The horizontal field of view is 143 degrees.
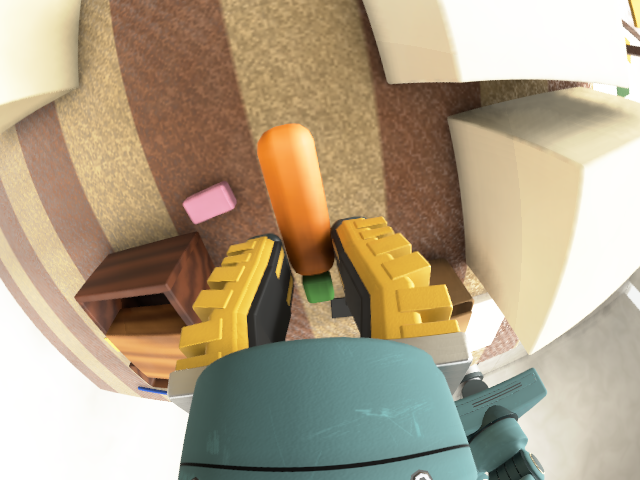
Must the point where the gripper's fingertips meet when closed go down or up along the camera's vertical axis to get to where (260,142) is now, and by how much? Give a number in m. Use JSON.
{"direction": "up", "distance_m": 0.051}

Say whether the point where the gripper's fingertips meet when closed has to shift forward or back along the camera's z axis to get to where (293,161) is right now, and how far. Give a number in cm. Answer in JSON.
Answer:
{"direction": "back", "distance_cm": 2.3}

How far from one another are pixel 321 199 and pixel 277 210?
1.9 centimetres

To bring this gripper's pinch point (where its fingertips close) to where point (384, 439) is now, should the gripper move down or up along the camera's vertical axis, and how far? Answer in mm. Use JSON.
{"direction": "down", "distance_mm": 16}

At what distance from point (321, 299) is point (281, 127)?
0.282ft

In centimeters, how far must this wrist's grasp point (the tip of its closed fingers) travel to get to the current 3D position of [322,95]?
16.2

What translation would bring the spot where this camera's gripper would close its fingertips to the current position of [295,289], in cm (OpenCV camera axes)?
(-2.7, 4.9, 19.9)

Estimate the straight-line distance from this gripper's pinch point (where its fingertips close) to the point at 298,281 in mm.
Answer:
197

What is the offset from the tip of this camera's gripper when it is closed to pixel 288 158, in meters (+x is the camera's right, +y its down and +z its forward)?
(-0.008, -0.044, -0.023)

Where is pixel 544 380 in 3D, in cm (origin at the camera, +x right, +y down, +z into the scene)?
(272.8, 170.7, 193.3)

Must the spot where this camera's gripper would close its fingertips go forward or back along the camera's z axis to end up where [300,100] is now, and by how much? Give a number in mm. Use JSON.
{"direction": "forward", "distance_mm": 84}

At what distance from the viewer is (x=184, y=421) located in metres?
1.782

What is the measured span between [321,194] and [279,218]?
0.021 metres

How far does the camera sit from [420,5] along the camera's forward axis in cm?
8.8

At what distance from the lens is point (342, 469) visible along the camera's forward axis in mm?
24

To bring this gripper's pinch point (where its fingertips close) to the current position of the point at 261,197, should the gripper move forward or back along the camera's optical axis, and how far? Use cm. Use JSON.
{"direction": "forward", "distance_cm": 13.2}

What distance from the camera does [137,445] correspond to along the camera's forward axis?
3.691 ft

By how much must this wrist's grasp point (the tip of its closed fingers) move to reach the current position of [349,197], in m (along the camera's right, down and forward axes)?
(0.033, -0.055, 0.138)

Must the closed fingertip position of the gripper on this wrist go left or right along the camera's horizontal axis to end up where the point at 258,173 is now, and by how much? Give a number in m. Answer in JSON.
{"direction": "left", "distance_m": 0.055}

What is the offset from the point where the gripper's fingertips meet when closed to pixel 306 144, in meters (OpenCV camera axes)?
(-0.001, -0.049, -0.023)
